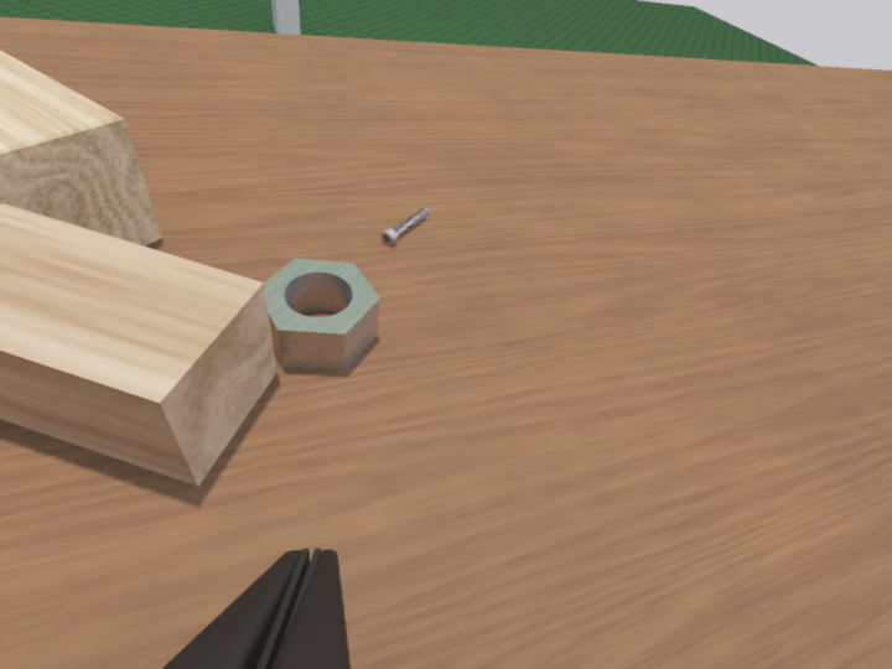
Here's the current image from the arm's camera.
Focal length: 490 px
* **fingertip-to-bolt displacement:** 1 cm right; 6 cm up; 12 cm forward.
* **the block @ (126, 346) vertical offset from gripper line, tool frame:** 4 cm up.
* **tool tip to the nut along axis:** 8 cm.
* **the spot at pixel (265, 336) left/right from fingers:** 2 cm left.
